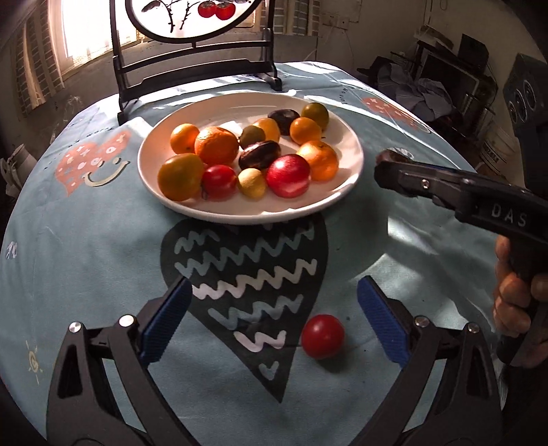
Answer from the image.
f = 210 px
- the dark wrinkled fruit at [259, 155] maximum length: 0.039 m
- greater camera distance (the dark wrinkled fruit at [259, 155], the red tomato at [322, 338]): the dark wrinkled fruit
